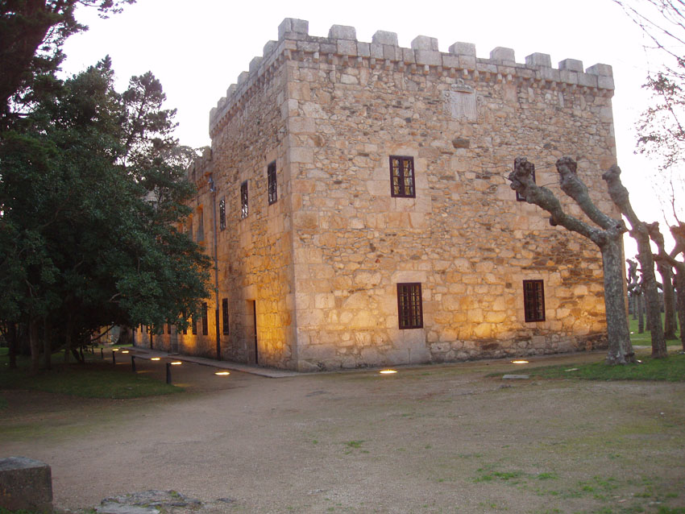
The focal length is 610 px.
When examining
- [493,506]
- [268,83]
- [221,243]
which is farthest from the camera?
[221,243]

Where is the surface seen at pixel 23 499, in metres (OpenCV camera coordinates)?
(-2.45, 1.86, 4.70)

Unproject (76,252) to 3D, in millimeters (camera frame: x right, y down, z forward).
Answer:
(-6006, -100, 13781)

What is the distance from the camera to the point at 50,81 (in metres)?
10.8

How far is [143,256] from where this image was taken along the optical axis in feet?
44.8

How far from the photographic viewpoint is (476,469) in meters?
5.62

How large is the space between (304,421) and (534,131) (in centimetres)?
1238

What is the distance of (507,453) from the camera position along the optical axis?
612 cm

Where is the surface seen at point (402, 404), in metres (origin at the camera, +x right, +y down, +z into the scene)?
(0.96, 2.34, 9.74)

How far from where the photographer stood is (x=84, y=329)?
19.1 meters

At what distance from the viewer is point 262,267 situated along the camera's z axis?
16.9 metres

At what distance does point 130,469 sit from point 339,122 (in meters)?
10.8

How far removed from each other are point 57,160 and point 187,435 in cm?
779

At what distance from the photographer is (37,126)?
14.8 metres

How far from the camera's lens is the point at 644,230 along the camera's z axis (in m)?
12.5

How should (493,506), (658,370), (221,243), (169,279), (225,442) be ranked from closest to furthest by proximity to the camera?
(493,506), (225,442), (658,370), (169,279), (221,243)

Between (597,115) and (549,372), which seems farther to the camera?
(597,115)

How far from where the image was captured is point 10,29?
9297mm

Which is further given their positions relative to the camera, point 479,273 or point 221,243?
point 221,243

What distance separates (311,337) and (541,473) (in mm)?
9652

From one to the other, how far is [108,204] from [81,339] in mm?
7433

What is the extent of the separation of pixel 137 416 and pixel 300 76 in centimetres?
900

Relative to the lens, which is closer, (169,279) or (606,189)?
(169,279)
